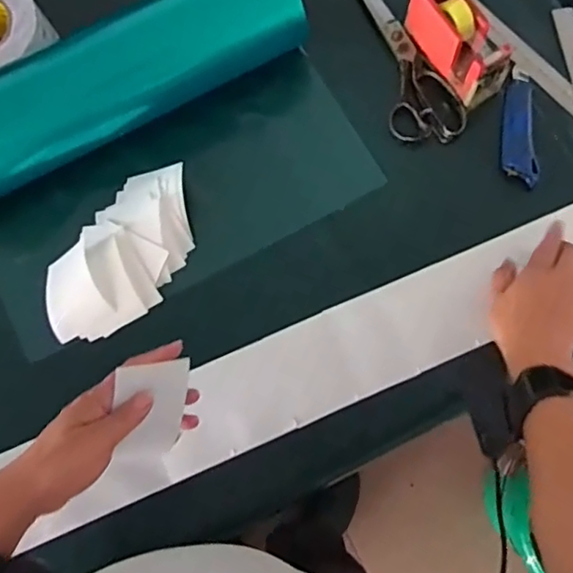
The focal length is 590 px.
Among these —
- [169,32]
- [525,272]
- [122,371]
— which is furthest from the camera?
[169,32]

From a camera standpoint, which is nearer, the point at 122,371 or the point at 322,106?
the point at 122,371

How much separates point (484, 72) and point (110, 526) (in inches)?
24.16

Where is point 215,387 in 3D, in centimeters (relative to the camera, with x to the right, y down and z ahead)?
(-7.6, 10.8, 63.9)

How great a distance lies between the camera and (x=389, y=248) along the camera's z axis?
0.669m

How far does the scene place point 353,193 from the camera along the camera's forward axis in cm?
69.1

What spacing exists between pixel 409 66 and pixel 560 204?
0.239m

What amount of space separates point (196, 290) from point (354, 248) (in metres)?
0.185

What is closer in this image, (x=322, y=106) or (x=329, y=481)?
(x=329, y=481)

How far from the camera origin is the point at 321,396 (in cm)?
62.5

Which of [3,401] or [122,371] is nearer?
[122,371]

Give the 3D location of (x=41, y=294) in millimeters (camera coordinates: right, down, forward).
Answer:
(-279, 8, 682)

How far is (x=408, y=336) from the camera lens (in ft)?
2.060

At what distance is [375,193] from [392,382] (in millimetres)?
218

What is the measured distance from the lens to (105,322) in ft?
2.164

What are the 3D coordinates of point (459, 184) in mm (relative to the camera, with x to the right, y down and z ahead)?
(202, -120, 676)

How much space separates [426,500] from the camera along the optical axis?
128.1 cm

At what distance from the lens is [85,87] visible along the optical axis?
0.630 metres

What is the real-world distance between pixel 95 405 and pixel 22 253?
28.7 cm

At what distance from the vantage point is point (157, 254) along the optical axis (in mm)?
664

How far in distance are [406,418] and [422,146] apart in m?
0.312

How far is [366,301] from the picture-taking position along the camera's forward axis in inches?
25.06

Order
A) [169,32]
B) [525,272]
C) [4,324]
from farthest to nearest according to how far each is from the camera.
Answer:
1. [4,324]
2. [169,32]
3. [525,272]
